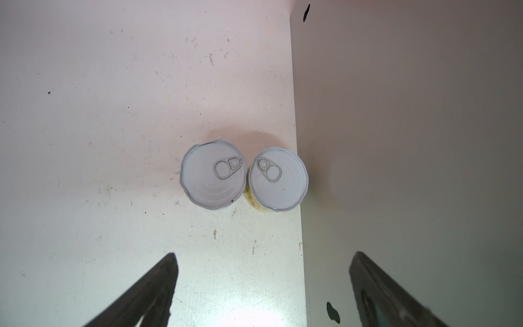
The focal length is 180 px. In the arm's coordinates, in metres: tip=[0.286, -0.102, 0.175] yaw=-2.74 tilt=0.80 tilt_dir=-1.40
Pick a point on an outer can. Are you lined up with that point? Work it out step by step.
Outer can: at (213, 172)
Spot straight below the gripper: (232, 239)
Offset right in the picture ≈ -0.030 m
Offset up in the picture ≈ 0.071 m
Picture right, in the arm's axes = (cos(yaw), sin(yaw)) = (cos(-2.74), sin(-2.74)) = (-0.920, -0.391)
Picture up, in the arm's axes = (-sin(yaw), cos(yaw)) = (0.391, -0.920)
Move = offset right × picture right + offset up × picture up = -0.030 × (-0.920, -0.391) + 0.071 × (0.391, -0.920) = (0.055, -0.054) m
New position = tip + move = (0.286, -0.102) + (0.055, -0.054) = (0.341, -0.156) m
Distance to move = √(0.055² + (-0.054)²) = 0.077 m
Lined up (within 0.02 m)? 0.077 ≥ 0.02, so no
